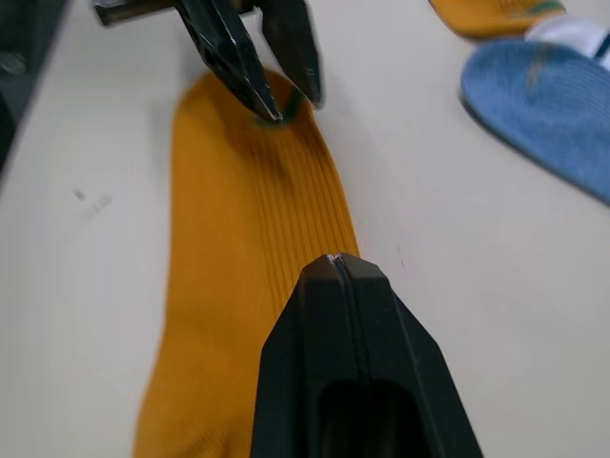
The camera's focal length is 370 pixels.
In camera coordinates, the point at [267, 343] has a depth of 6.7 cm.
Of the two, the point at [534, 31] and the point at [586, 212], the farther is the point at [534, 31].
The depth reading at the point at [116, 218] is 15.8 cm.
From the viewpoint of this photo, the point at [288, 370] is 6.2 cm away.
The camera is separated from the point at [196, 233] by 15.0 cm.
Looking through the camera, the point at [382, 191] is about 17.4 cm away.
